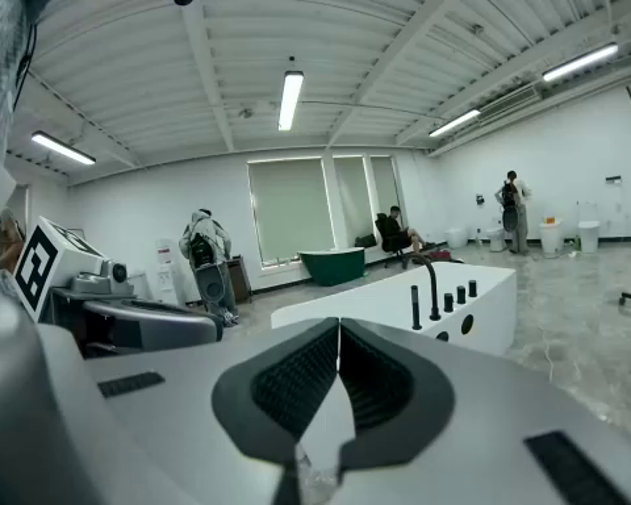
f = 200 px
Given the dark green tub at (330, 262) and the spot at (410, 208), return the one closer to the camera. The dark green tub at (330, 262).
Compute the depth of the spot at (280, 80) in camera coordinates. In centimeters, please. No need to be exact. Write numbers in words. One hundred eighty-six centimetres.
whats closer to the camera the spot at (257, 190) or the spot at (197, 271) The spot at (197, 271).
